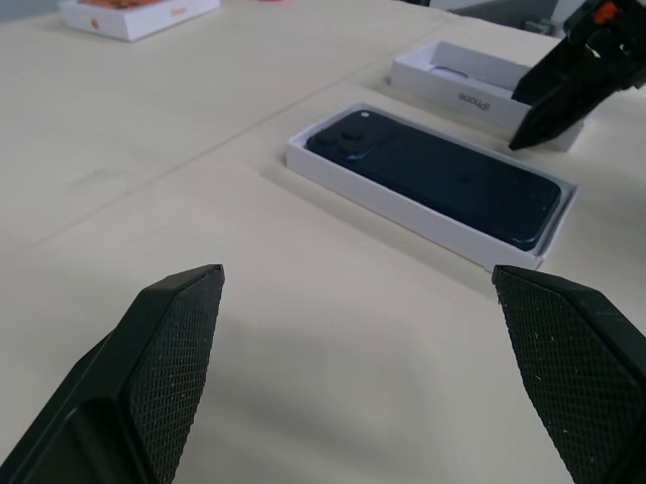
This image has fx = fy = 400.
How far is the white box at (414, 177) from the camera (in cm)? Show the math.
Physical size ≈ 17.3 cm
Opposite edges: (303, 130), (555, 237)
Size in the image = √((555 - 303)² + (237 - 130)²) = 274 px
Distance from the camera = focal length · physical size / size in the image = 400 · 17.3 / 274 = 25.3 cm
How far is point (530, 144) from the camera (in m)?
0.308
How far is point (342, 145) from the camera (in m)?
0.265
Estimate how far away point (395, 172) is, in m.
0.252
